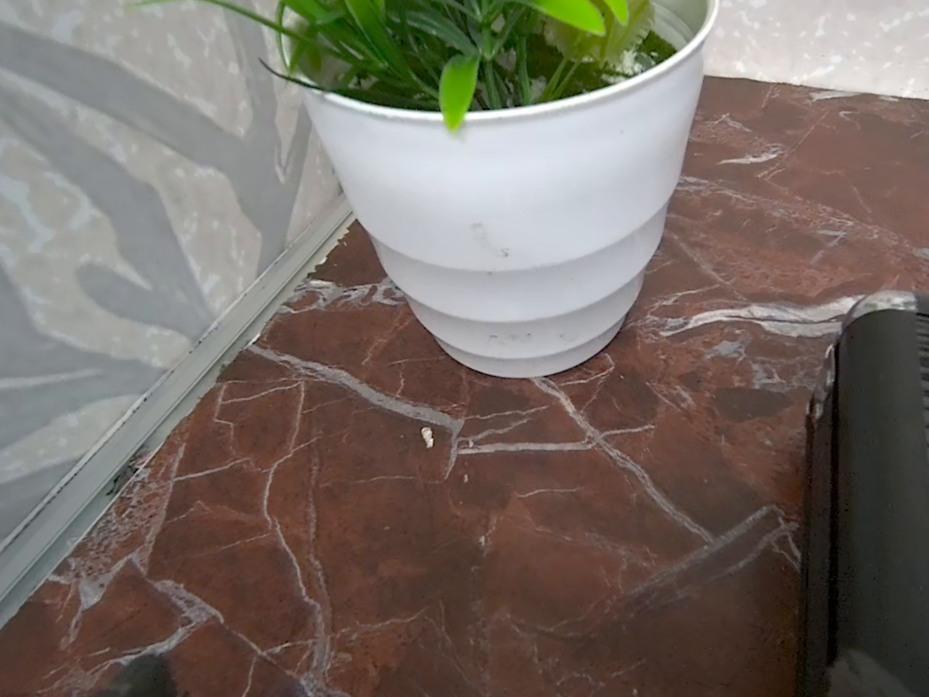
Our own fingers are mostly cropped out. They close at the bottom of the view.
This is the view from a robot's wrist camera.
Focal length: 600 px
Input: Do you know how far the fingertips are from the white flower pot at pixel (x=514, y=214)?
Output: about 105 mm
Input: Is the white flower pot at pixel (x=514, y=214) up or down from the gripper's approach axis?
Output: up
